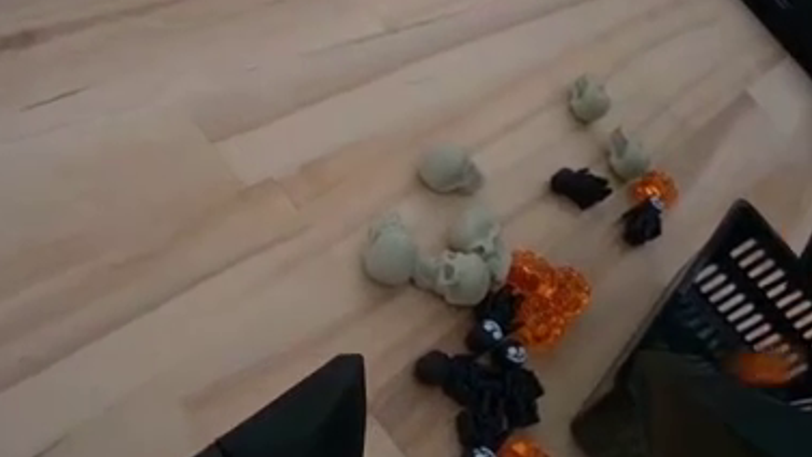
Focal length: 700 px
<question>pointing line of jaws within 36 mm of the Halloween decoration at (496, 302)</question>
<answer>no</answer>
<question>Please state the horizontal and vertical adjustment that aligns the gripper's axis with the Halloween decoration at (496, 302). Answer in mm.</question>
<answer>right: 8 mm / down: 60 mm</answer>
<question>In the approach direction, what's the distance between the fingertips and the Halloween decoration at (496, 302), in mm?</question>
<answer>approximately 176 mm</answer>
